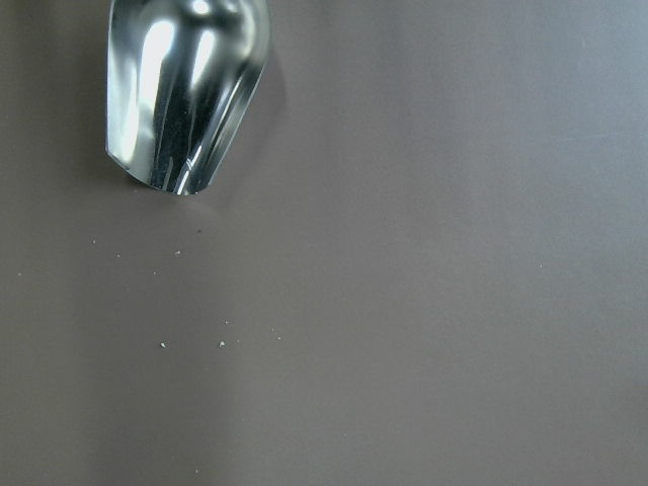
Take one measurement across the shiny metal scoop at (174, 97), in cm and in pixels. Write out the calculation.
Actual size ≈ 8.8 cm
Edge pixels: (106, 97), (251, 97)
Size in pixels = 251 - 106 = 145 px
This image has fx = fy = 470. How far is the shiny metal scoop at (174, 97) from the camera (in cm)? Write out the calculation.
Distance = focal length * actual size / size in pixels = 470 * 8.8 / 145 = 28.5 cm
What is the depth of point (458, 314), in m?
0.319
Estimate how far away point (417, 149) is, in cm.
31.8
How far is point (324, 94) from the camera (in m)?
0.317
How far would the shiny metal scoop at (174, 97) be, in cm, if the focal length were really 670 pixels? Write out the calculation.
Distance = focal length * actual size / size in pixels = 670 * 8.8 / 145 = 40.7 cm
